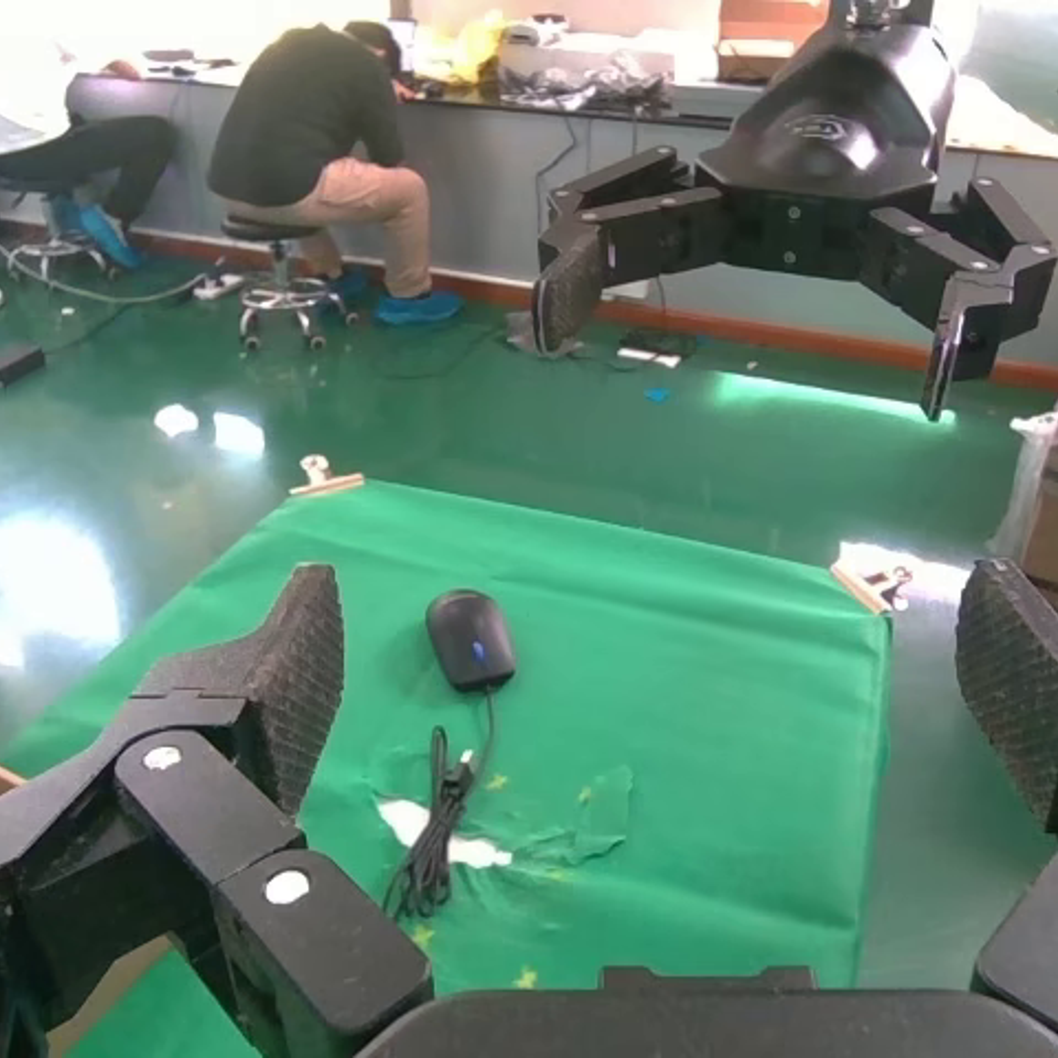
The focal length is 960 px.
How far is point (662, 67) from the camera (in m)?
2.90
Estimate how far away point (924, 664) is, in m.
1.94
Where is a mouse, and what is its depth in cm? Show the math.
Location: (470, 638)
Edge pixels: (435, 651), (506, 628)
Size in pixels = sqrt((506 - 435)**2 + (651 - 628)**2) = 75 px
Actual size ~ 5.8 cm
Depth = focal length * actual size / size in pixels = 960 * 5.8 / 75 = 74.2 cm
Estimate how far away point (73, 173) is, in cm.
334.7
